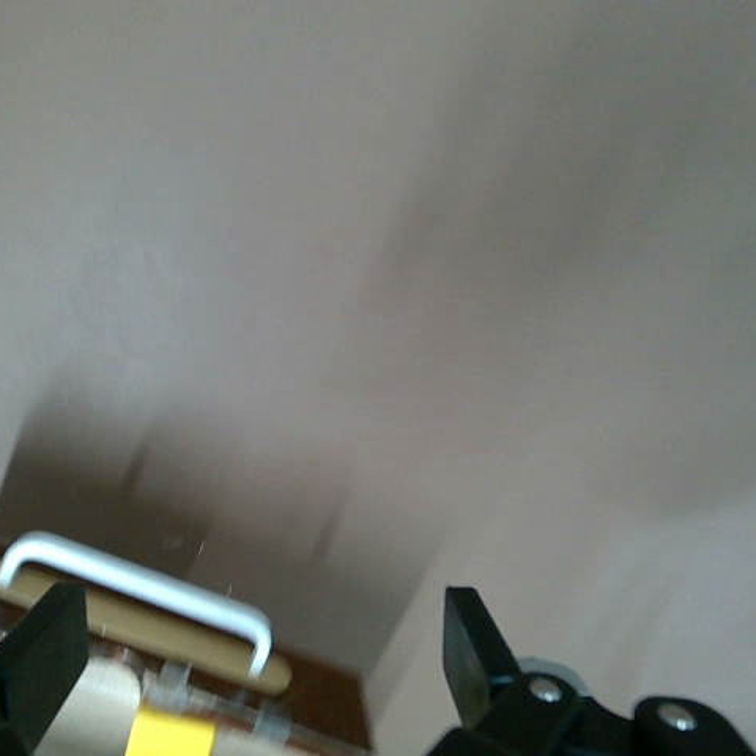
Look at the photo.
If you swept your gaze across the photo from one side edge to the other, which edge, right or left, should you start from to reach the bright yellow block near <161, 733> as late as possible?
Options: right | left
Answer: right
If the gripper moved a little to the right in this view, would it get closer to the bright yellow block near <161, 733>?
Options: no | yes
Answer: no
